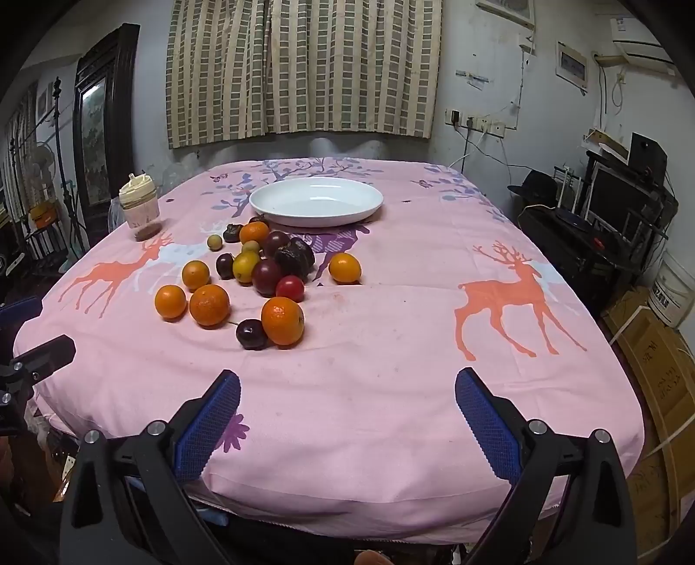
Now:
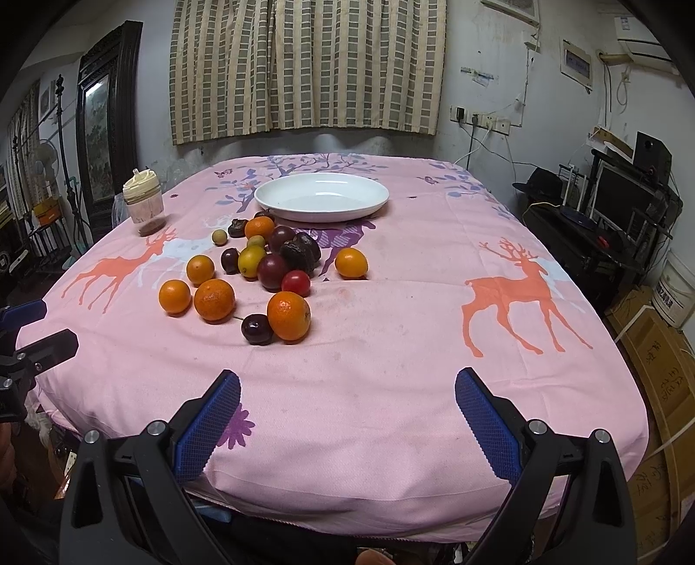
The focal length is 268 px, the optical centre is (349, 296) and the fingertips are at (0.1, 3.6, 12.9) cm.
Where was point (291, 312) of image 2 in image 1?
[285, 317]
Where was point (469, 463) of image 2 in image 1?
[466, 464]
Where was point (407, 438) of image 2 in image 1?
[402, 440]
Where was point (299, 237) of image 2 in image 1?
[293, 243]
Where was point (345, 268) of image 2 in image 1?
[339, 273]
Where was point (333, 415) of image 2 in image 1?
[328, 418]
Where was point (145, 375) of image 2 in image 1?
[141, 379]
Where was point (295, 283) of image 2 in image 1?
[289, 288]
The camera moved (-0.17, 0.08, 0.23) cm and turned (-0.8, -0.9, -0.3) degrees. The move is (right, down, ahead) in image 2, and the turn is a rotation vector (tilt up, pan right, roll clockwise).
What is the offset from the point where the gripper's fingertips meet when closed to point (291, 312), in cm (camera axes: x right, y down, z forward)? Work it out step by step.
In image 1: (285, 317)
Lens distortion: small
Without the rotation = (285, 317) rotated by (0.8, 0.9, 0.3) degrees = (289, 313)
Disparity in x = 289 - 291 = -2 px, too small to triangulate
Depth ≈ 22.0 cm
Right of the camera = (x - centre x) * depth / focal length = (291 - 349) * 22.0 / 268 = -4.8 cm
Down from the camera = (y - centre y) * depth / focal length = (312 - 296) * 22.0 / 268 = 1.3 cm
From the fingertips = (right, down, depth) - fingertips = (-4.8, 1.3, 22.0) - (0.1, 3.6, 12.9) = (-4.9, -2.3, 9.1) cm
Is that point where the fingertips would close? no
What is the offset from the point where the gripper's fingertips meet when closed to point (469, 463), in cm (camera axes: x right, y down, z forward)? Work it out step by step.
In image 1: (466, 464)
Lens distortion: too large to triangulate
Depth ≈ 13.9 cm
Right of the camera ≈ 8.0 cm
Down from the camera ≈ 11.1 cm
From the fingertips = (right, down, depth) - fingertips = (8.0, 11.1, 13.9) - (0.1, 3.6, 12.9) = (7.9, 7.5, 1.0) cm
Is that point where the fingertips would close? no
